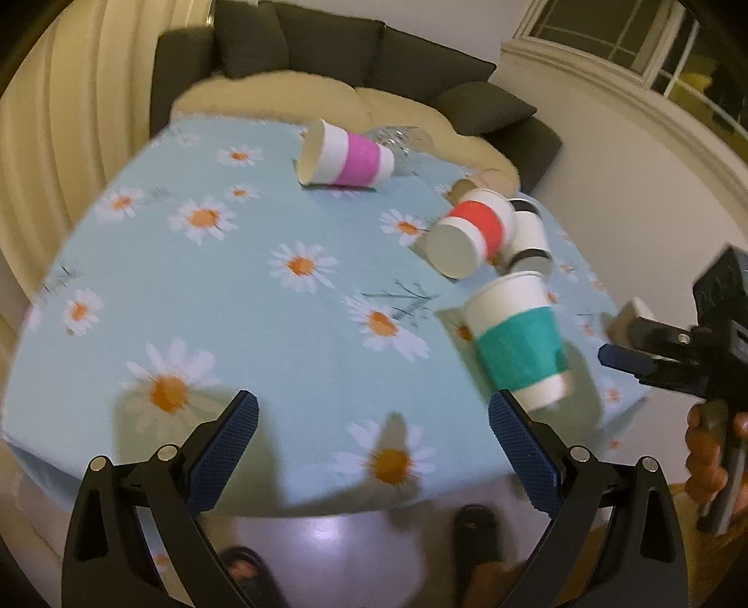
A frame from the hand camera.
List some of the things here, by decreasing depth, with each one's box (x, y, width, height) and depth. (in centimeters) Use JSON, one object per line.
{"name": "dark gray cushion", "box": [430, 81, 107, 55], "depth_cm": 80.9}
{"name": "dark gray cushion", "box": [483, 116, 79, 78], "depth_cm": 80.0}
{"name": "beige sofa", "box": [172, 71, 347, 117], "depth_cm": 60.4}
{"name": "white and red cup", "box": [498, 198, 56, 82], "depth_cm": 27.2}
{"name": "white and red cup", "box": [297, 119, 98, 69], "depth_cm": 24.7}
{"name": "white and red cup", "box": [424, 188, 92, 91], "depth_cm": 23.9}
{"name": "white and teal cup", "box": [464, 271, 109, 141], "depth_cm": 18.5}

